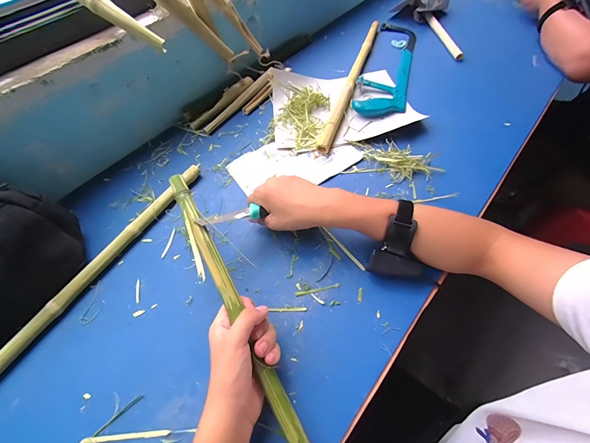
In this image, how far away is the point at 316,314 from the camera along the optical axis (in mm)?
398

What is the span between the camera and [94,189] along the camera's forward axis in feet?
1.748

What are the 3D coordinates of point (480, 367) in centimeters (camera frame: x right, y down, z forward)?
(37.0, 29.1, 57.9)

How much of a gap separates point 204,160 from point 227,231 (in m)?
0.177

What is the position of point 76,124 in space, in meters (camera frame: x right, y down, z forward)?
(-0.369, -0.163, 0.491)

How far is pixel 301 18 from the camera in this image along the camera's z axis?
73.9cm

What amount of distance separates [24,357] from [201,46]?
1.897 ft

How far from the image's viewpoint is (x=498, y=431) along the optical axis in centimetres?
32.2

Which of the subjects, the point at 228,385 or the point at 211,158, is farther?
the point at 211,158

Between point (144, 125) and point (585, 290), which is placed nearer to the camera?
point (585, 290)

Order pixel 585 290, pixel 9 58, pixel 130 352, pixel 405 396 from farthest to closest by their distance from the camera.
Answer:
pixel 405 396 → pixel 9 58 → pixel 130 352 → pixel 585 290

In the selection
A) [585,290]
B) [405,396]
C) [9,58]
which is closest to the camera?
[585,290]

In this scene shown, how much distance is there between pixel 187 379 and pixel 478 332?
21.39 inches

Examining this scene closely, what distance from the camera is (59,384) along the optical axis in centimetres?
36.4

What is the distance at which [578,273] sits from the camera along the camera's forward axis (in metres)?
0.284

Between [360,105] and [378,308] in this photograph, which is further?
[360,105]

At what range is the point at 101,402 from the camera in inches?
13.81

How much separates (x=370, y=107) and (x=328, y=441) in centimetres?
56.7

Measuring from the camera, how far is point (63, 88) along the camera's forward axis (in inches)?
17.97

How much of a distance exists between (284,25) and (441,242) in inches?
25.36

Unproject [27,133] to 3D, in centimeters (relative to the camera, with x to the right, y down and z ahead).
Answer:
(-41.2, -13.5, 44.8)

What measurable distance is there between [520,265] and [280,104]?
0.513 m

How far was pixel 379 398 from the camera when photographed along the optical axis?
0.646 meters
